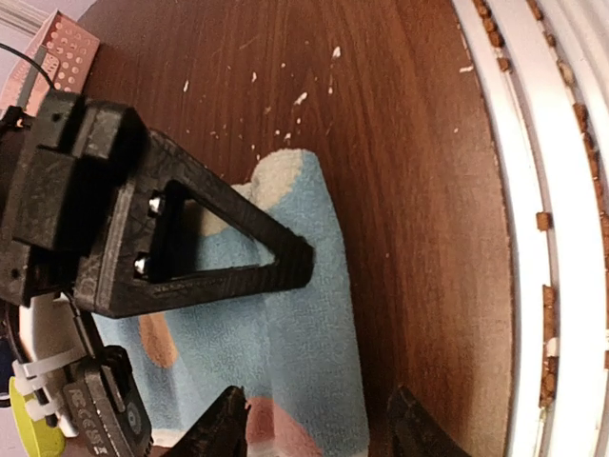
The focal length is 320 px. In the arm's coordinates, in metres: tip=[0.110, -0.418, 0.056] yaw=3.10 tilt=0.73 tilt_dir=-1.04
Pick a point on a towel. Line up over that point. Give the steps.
Towel: pixel (282, 345)
Where the gripper would land: (339, 387)
Offset right in the picture ≈ -0.022 m
Offset up in the picture ≈ 0.015 m
Picture right, in the arm's axes = (cos(yaw), sin(yaw)) = (cos(3.10), sin(3.10)) = (-0.999, 0.042)
Picture up, in the arm's axes = (-sin(yaw), cos(yaw)) = (-0.042, -0.999)
Move = offset right × picture right + offset up × picture up = -0.022 × (-0.999, 0.042) + 0.015 × (-0.042, -0.999) = (0.021, -0.016) m
Goal = tip + move = (0.110, -0.418) + (0.021, -0.016) = (0.131, -0.434) m
Distance to move = √(0.021² + (-0.016)²) = 0.026 m
Already lined up (within 0.02 m)? 0.026 ≥ 0.02, so no
